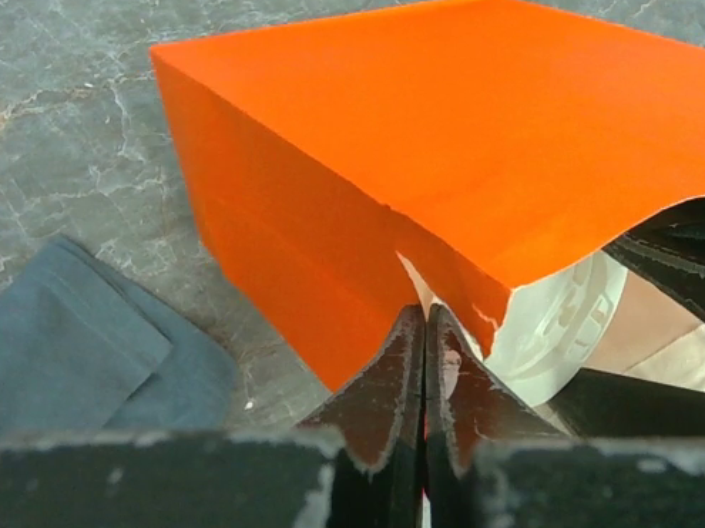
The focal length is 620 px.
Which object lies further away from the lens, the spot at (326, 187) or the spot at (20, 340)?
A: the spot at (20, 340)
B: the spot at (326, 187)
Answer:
A
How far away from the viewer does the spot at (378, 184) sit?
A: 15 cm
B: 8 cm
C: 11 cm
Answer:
A
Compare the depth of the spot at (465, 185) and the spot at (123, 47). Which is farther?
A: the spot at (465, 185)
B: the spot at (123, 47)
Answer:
B
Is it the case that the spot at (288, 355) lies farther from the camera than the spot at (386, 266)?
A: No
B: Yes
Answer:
B
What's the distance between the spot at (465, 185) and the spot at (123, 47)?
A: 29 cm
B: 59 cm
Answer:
A
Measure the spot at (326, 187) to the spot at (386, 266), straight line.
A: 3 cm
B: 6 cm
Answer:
A
